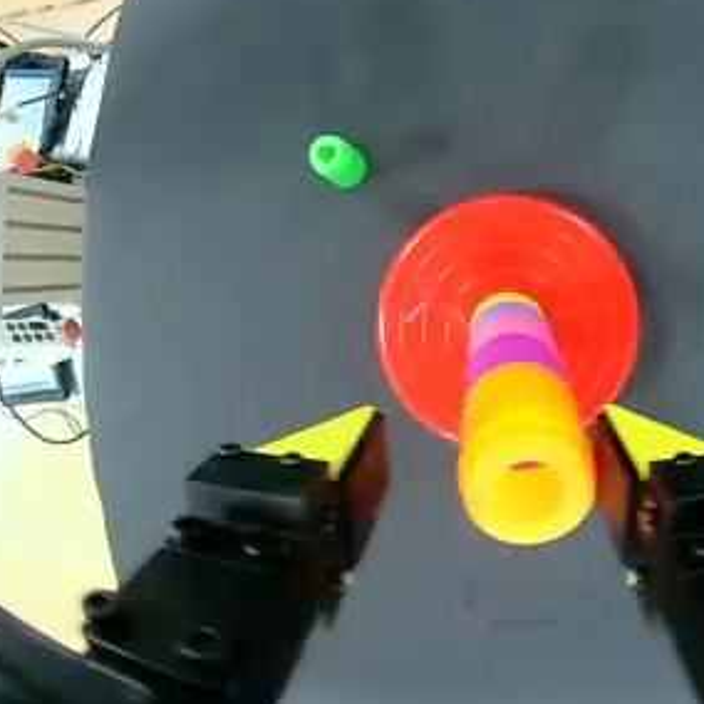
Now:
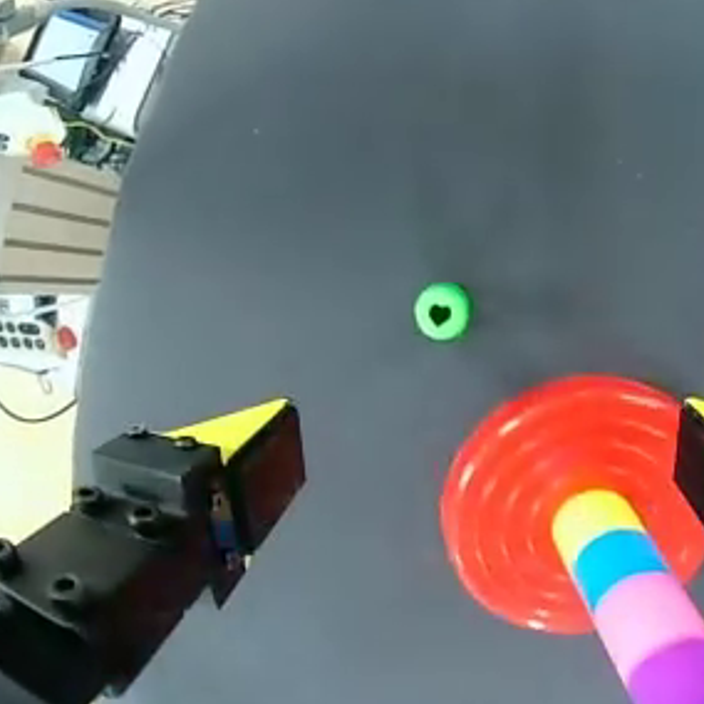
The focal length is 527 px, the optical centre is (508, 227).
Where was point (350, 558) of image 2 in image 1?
[315, 416]
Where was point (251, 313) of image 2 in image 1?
[201, 217]
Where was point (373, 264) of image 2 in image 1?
[285, 148]
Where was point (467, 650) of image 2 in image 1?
[439, 495]
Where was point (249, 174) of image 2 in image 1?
[183, 112]
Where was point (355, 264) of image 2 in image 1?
[272, 152]
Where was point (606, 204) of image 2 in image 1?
[458, 56]
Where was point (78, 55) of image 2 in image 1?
[37, 98]
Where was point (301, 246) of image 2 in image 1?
[230, 152]
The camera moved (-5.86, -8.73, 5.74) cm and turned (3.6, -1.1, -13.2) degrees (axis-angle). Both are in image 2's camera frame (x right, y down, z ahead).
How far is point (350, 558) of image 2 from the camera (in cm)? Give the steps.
In image 1: (315, 416)
Lens distortion: too large to triangulate
Depth by eye ≈ 26.8 cm
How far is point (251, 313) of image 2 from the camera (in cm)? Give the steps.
In image 1: (201, 217)
Lens distortion: too large to triangulate
Depth by eye ≈ 28.4 cm
